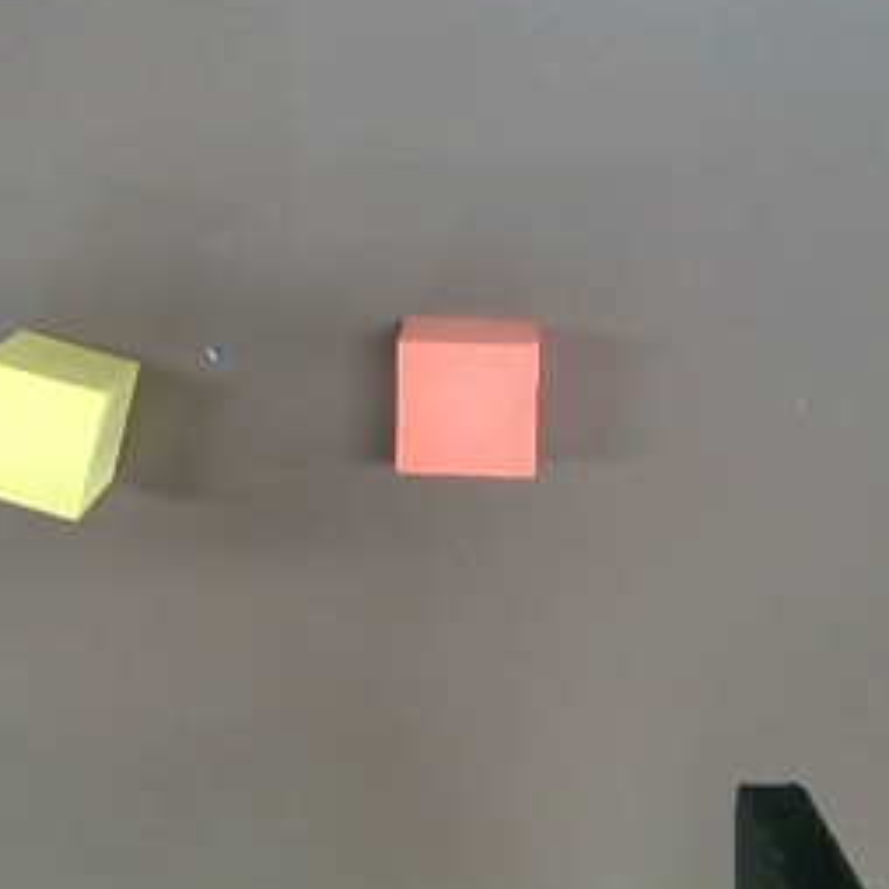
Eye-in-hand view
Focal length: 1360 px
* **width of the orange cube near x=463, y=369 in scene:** 60 millimetres
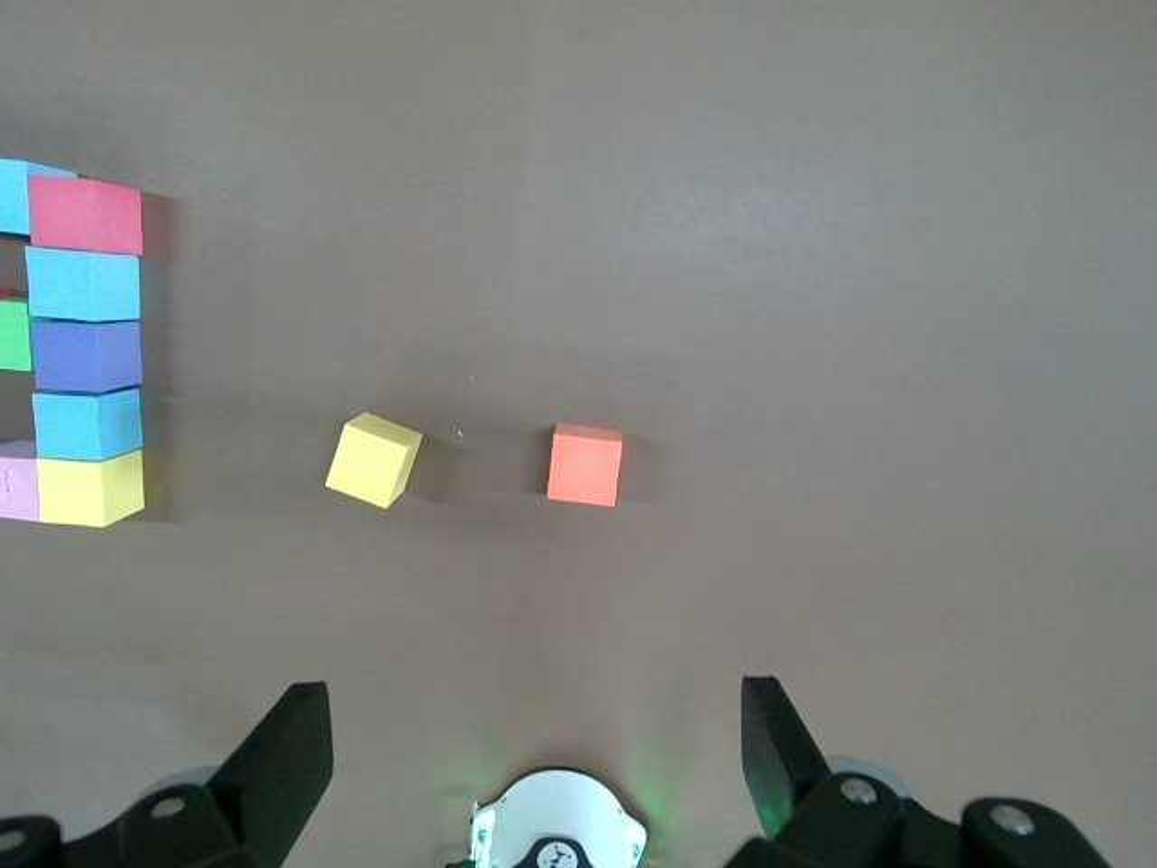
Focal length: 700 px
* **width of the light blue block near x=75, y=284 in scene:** 58 millimetres
